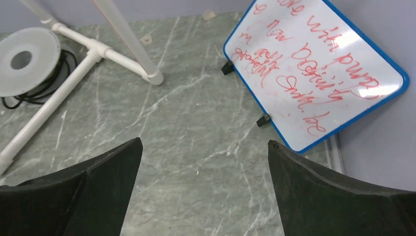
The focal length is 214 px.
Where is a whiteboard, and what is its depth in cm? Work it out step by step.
Position in the image: (314, 73)
Edges: (254, 98), (356, 27)
Apparent size = sqrt((356 - 254)^2 + (98 - 27)^2) = 124 px
Real size: about 21.2 cm
Depth = focal length * real size / apparent size = 214 * 21.2 / 124 = 36.6 cm
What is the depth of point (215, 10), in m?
0.58
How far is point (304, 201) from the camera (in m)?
0.09
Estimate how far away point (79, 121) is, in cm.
51.3
